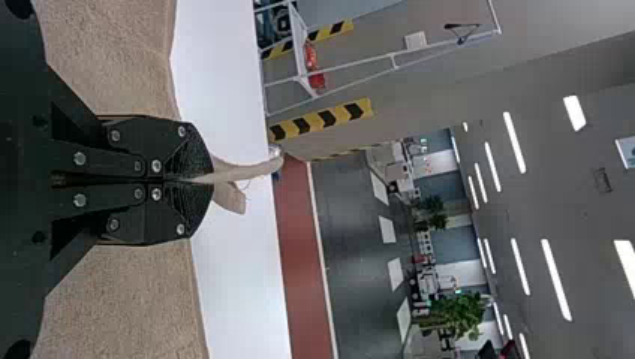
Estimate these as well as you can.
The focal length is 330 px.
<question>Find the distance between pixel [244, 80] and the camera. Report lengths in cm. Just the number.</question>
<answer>49.2</answer>
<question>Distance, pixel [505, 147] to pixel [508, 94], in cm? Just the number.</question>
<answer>488.1</answer>
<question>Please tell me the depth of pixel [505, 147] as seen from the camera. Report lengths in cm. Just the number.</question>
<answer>647.1</answer>
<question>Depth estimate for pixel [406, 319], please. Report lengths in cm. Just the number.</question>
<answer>700.2</answer>
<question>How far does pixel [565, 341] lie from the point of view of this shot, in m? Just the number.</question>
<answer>5.495</answer>
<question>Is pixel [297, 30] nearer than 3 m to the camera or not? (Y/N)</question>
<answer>Y</answer>
